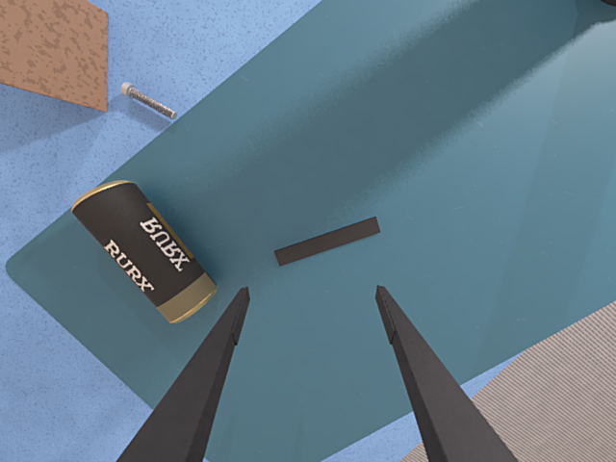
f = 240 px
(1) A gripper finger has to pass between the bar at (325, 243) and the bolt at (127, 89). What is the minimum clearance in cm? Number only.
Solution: 15.7
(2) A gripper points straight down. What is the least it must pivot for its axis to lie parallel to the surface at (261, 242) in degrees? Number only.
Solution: 90
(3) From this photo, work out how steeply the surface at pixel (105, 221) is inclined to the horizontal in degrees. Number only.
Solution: 10
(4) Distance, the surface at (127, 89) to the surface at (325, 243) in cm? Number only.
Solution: 23.0
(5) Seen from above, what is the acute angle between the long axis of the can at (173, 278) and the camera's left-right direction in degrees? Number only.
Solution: 57
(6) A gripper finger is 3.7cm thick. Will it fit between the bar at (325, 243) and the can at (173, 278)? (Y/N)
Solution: Y
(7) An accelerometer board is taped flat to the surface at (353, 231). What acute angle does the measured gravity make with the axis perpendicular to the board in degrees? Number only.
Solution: 1
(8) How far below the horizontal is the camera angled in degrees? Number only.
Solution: 77
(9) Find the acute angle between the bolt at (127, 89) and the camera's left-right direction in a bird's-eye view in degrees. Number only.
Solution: 29
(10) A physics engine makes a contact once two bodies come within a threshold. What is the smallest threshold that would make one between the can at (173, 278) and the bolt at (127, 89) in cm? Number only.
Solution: 6.8
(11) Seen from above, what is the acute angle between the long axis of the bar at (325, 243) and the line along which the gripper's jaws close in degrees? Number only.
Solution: 18
